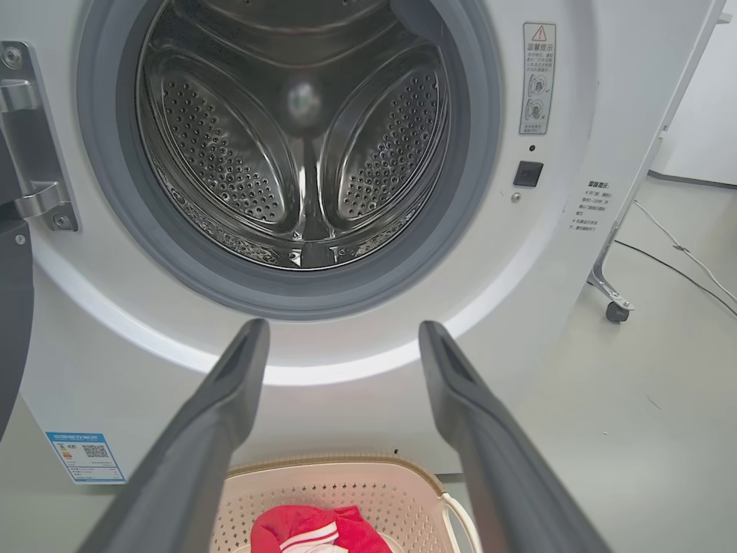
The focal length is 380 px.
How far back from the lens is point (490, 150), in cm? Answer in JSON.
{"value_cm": 32.0}
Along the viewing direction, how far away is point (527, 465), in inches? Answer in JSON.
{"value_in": 2.4}
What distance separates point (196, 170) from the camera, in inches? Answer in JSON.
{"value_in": 24.5}
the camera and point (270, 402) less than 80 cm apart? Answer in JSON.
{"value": true}
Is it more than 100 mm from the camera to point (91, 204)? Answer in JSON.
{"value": true}
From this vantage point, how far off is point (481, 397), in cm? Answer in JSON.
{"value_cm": 7.4}
